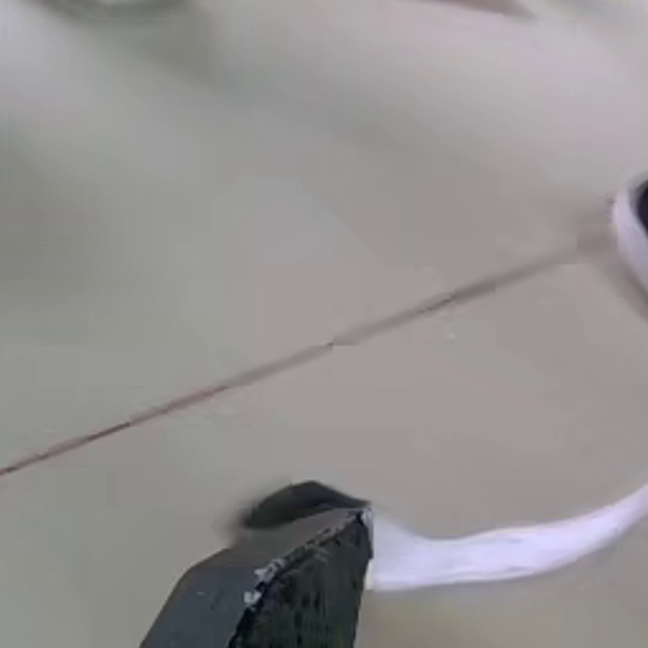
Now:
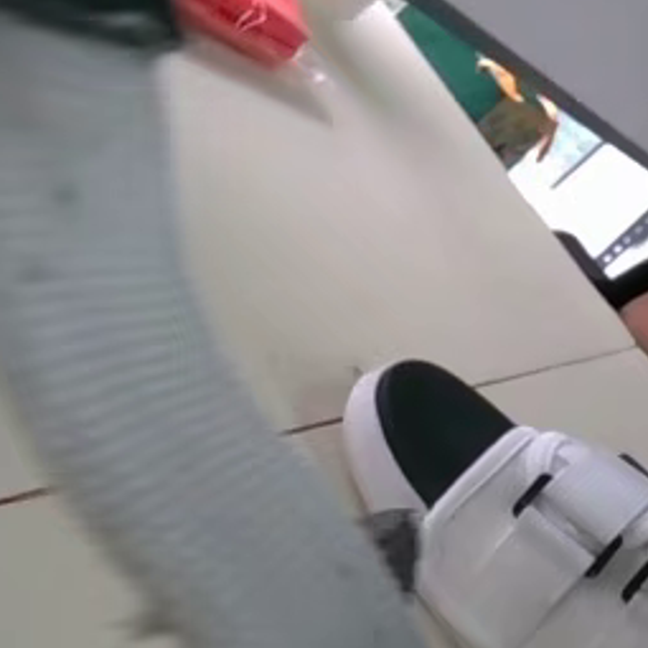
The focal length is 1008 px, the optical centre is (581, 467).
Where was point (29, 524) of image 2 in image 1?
[431, 326]
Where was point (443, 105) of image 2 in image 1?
out of view
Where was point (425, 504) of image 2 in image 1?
out of view
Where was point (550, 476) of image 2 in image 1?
out of view
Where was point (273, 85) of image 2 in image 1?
out of view
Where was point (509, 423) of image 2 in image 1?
out of view
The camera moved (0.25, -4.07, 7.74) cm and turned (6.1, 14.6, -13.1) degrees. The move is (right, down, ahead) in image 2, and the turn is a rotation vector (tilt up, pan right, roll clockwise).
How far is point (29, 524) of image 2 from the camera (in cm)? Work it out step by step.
Same point in image 1: (431, 326)
Lens distortion: too large to triangulate
Depth ≈ 20.6 cm
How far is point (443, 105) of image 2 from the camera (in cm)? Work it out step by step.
Same point in image 1: out of view, so can't triangulate
Depth ≈ 66.6 cm
